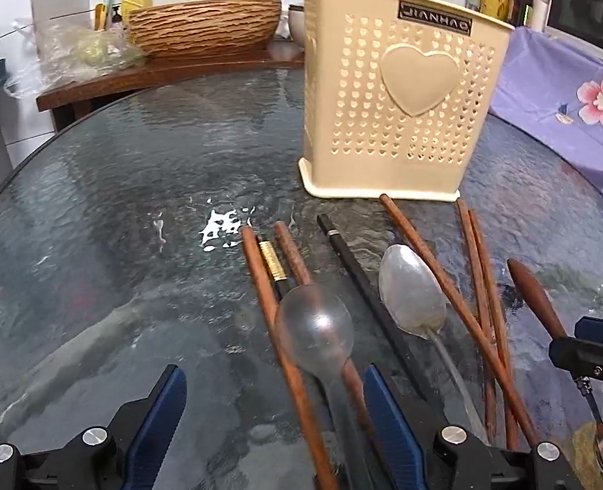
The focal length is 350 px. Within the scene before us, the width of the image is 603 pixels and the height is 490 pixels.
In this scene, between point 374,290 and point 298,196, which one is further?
point 298,196

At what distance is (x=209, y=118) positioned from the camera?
38.0 centimetres

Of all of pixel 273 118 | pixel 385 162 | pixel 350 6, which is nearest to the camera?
pixel 350 6

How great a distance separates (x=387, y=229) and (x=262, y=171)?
0.116 m

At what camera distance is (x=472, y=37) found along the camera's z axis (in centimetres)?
17.9

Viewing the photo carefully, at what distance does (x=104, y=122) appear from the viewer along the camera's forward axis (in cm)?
38.4

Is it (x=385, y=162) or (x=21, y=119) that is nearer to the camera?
(x=385, y=162)

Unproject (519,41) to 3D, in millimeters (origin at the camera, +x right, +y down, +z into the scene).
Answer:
(664, -628, 751)

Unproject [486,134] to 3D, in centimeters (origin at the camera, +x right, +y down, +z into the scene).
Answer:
(27.7, -17.0, 44.4)

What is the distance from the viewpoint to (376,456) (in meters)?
0.117

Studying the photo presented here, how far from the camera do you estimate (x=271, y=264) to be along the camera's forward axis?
19.1 cm

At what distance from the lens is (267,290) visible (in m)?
0.177

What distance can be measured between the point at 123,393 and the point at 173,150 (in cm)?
24.7

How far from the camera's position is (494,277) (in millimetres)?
195

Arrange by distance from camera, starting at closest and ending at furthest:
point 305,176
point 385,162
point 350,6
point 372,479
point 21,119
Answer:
point 372,479 < point 350,6 < point 385,162 < point 305,176 < point 21,119

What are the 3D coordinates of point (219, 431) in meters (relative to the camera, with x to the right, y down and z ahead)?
(-0.033, 0.077, 0.125)

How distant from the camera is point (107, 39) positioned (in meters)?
0.612

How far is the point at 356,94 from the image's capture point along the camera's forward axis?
0.208 metres

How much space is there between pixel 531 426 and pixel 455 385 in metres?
0.046

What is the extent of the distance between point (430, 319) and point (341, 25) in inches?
6.82

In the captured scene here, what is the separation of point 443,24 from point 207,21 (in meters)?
0.612

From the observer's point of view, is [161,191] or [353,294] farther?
[161,191]

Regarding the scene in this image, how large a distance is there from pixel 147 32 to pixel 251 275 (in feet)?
2.388
